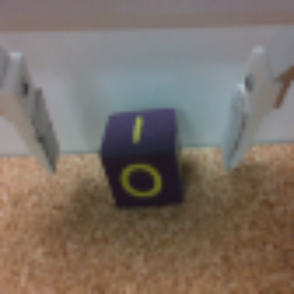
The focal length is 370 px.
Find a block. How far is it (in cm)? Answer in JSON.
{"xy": [141, 152], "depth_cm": 16.8}
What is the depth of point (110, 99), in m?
0.21
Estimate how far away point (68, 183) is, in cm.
21.4
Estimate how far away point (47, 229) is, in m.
0.19
